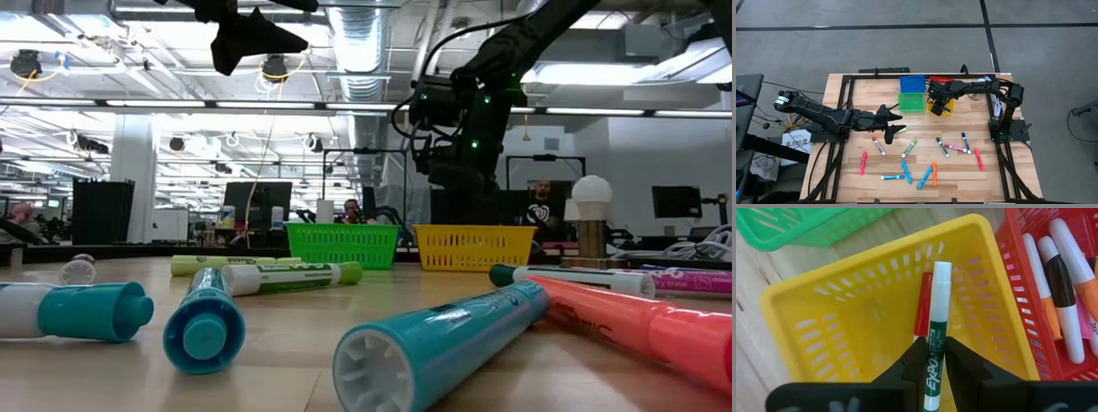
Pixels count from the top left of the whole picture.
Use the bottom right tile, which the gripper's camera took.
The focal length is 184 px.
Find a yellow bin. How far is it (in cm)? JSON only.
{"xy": [849, 321], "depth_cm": 13.8}
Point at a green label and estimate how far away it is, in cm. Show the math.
Location: (935, 321)
Edges: (933, 396), (938, 322)
Apparent size = √((938 - 933)² + (396 - 322)²) = 74 px
Actual size ≈ 4.2 cm
Depth = focal length × actual size / apparent size = 184 × 4.2 / 74 = 10.4 cm
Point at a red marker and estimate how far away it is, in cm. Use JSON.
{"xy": [923, 305], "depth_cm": 13.3}
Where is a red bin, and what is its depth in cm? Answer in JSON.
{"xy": [1026, 301], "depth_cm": 10.1}
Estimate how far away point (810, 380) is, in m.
0.09
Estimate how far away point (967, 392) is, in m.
0.07
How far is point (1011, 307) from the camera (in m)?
0.09
